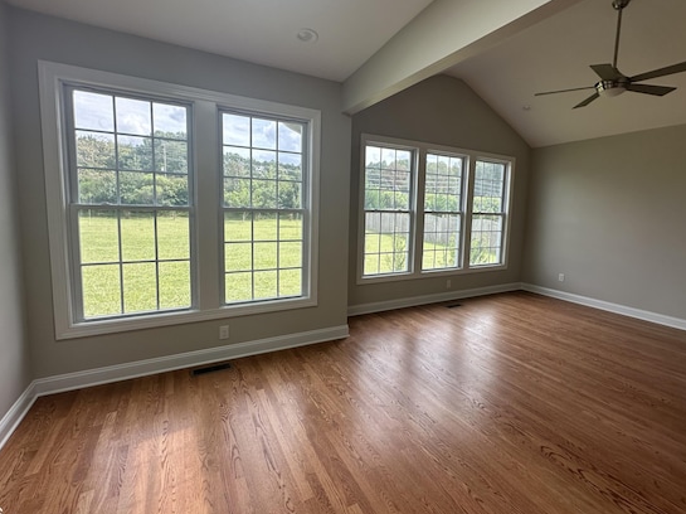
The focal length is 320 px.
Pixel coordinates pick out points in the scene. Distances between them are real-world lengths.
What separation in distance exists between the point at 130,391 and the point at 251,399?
3.07 ft

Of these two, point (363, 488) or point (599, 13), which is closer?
point (363, 488)

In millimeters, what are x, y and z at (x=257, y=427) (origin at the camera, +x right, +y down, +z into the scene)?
(-540, 1088, 2137)

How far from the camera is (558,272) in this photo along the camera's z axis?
5.18 metres

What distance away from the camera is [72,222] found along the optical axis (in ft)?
7.96

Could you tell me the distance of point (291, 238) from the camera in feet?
10.6

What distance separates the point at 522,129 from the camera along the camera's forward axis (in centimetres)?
502

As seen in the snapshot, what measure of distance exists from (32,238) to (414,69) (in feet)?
9.62

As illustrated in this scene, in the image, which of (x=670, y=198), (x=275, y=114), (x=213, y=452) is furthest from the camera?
(x=670, y=198)

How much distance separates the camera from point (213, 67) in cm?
264

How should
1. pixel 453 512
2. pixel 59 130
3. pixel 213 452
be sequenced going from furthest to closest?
pixel 59 130
pixel 213 452
pixel 453 512

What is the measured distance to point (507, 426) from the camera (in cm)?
214

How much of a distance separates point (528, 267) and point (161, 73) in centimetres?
602

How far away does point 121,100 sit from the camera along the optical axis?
2454 mm

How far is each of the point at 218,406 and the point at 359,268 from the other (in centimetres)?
235

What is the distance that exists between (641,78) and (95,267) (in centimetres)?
441

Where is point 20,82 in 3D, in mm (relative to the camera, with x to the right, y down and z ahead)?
(-2112, -1159, 2139)

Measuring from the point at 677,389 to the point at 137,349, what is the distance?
4.47m

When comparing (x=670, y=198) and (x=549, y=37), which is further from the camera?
(x=670, y=198)

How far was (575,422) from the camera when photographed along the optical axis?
2167 millimetres

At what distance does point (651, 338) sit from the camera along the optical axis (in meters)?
3.57

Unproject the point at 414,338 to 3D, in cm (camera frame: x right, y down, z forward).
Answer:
(82, 90, 356)

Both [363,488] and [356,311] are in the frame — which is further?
[356,311]
